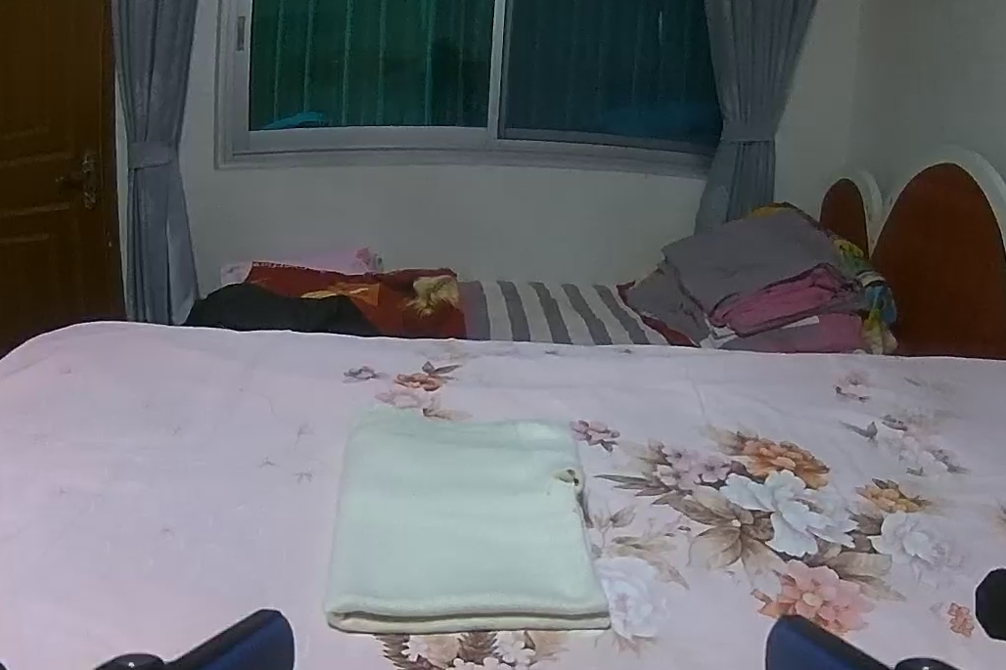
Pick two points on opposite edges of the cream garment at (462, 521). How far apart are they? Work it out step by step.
Physical size ~ 18.8 cm
Edges: (335, 518), (587, 524)
Size in pixels = sqrt((587 - 335)**2 + (524 - 518)**2) = 252 px
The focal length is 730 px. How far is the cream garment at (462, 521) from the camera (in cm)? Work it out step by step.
Distance from the camera = focal length * physical size / size in pixels = 730 * 18.8 / 252 = 54.5 cm
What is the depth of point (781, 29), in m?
2.022
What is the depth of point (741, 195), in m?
2.266
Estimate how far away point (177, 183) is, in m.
1.953
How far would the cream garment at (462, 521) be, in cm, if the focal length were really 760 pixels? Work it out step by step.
Distance from the camera = focal length * physical size / size in pixels = 760 * 18.8 / 252 = 56.7 cm
